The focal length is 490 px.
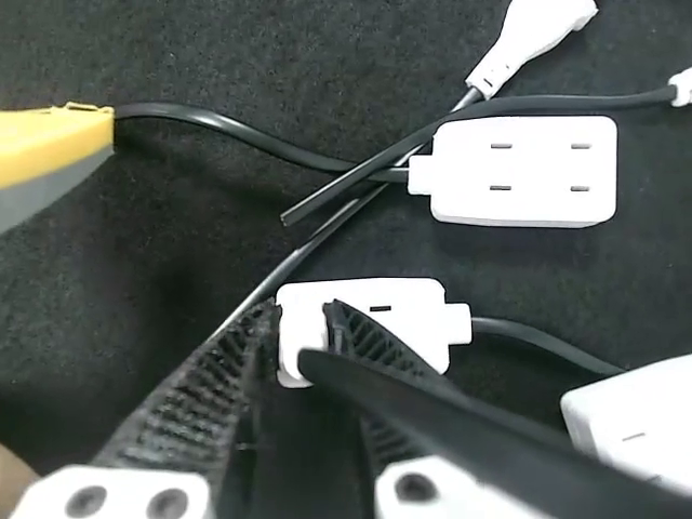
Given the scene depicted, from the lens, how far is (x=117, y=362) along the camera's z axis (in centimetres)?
16.8

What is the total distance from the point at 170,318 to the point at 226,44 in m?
0.096

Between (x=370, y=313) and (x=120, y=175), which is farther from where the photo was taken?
(x=120, y=175)

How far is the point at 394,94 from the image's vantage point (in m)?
0.160

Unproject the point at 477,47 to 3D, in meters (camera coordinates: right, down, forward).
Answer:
(0.044, -0.066, 0.158)

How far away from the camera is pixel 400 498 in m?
0.072

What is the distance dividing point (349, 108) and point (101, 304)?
0.355ft

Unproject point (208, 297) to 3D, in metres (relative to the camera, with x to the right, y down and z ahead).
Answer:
(-0.044, 0.015, 0.165)

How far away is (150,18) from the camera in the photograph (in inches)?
6.86

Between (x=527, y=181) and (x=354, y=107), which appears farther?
(x=354, y=107)

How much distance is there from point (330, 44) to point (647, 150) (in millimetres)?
105

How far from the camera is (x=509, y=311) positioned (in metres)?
0.152

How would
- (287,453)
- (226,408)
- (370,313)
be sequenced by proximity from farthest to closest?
1. (287,453)
2. (370,313)
3. (226,408)

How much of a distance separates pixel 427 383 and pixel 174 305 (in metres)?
0.102

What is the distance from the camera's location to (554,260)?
151mm

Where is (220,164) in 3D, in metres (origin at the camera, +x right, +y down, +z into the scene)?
(-0.041, -0.030, 0.167)

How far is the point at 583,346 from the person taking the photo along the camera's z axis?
0.148m

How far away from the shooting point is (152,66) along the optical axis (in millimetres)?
173

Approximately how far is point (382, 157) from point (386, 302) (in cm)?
4.9

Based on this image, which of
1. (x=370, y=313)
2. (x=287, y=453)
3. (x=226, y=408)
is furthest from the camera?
(x=287, y=453)

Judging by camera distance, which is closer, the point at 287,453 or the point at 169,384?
the point at 169,384

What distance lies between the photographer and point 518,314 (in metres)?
0.151

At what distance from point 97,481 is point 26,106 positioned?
6.22 inches
